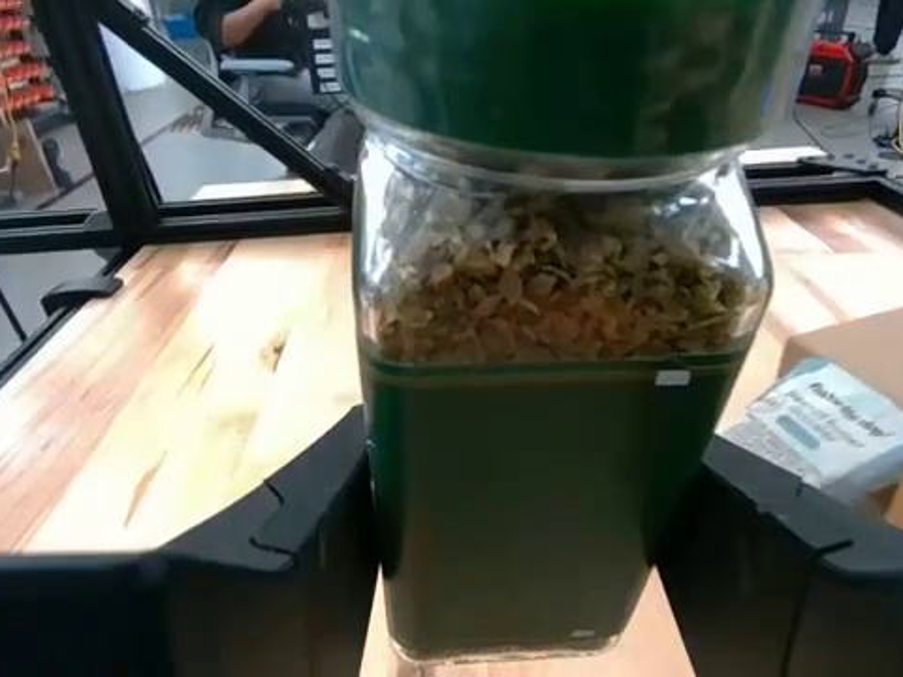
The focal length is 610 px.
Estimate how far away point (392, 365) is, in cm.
6.3
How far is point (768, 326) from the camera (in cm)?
43.2
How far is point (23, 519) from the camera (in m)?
0.324
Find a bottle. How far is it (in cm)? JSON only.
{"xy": [557, 358], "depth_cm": 6.3}
